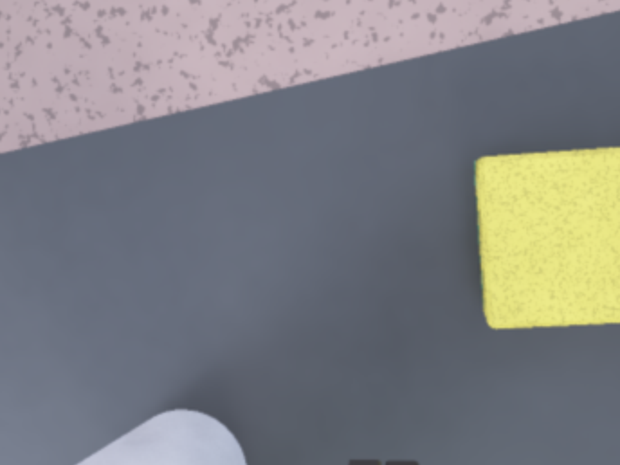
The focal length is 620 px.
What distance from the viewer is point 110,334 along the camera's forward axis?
0.283 m

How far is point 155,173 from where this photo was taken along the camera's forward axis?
0.889 feet

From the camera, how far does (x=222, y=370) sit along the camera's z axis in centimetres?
27.5

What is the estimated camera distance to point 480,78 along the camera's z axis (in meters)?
0.240

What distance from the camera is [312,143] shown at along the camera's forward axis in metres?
0.257

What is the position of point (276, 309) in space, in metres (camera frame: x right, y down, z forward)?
(-0.013, 0.032, 0.267)

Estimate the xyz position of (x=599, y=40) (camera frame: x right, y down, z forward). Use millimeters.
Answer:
(113, -75, 230)

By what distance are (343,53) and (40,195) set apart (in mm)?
143

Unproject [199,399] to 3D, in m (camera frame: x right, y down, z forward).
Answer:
(-0.047, 0.072, 0.278)

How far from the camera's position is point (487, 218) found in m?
0.221

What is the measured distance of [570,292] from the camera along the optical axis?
0.716 feet

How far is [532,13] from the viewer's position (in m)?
0.234

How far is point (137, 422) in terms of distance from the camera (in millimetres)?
285
